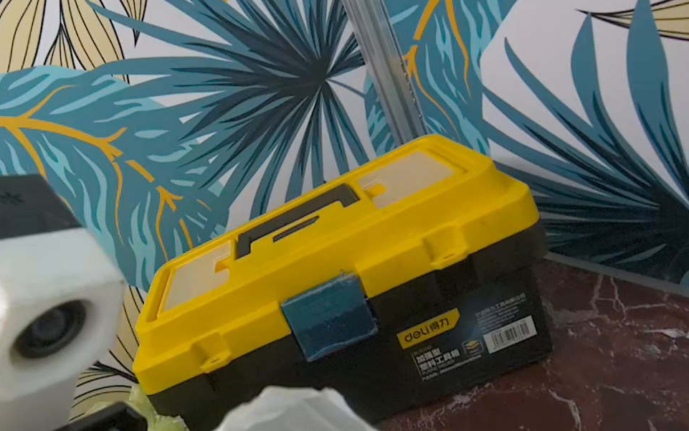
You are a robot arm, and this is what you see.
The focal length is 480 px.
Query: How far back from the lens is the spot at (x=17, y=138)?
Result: 47.5 cm from the camera.
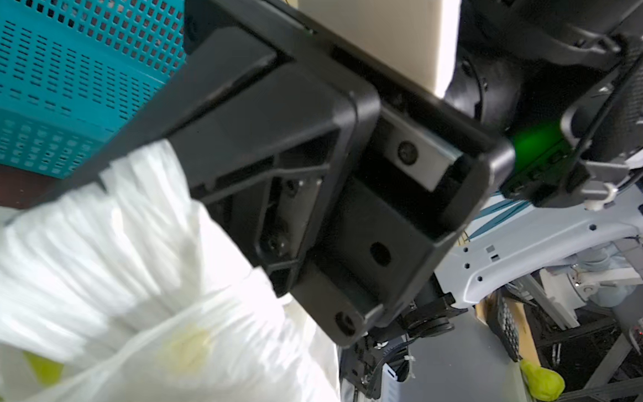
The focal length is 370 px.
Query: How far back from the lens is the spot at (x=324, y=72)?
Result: 9.1 cm from the camera.
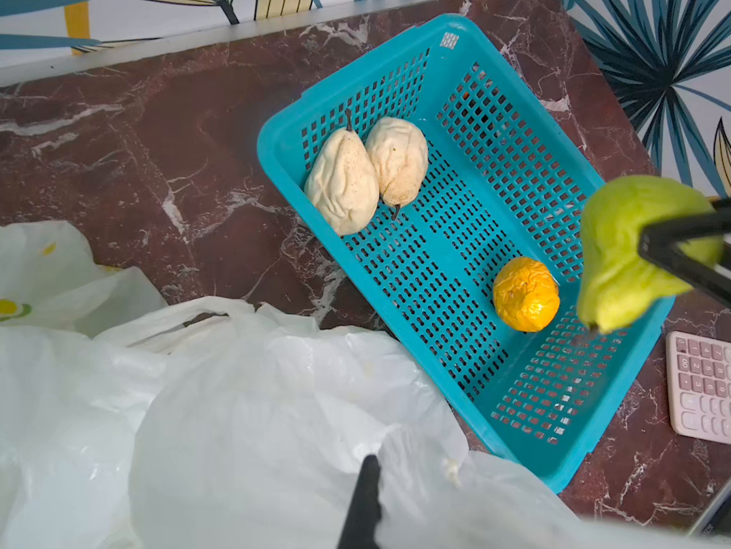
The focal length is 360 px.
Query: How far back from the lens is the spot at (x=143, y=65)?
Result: 37.7 cm from the camera.
